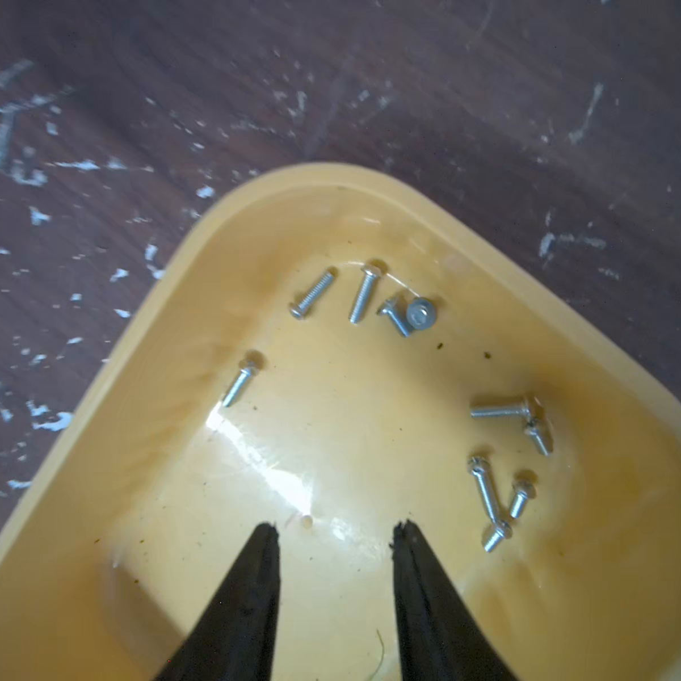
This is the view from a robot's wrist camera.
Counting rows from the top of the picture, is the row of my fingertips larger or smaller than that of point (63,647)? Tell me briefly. The row number is smaller for the fingertips.
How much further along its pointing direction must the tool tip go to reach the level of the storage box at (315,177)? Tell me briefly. Something like 46 mm.
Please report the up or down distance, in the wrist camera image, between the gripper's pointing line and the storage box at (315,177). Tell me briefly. Target offset 77 mm up.
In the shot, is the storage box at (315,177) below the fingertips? No.
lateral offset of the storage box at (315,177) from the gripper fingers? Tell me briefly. Probably 5 mm left.
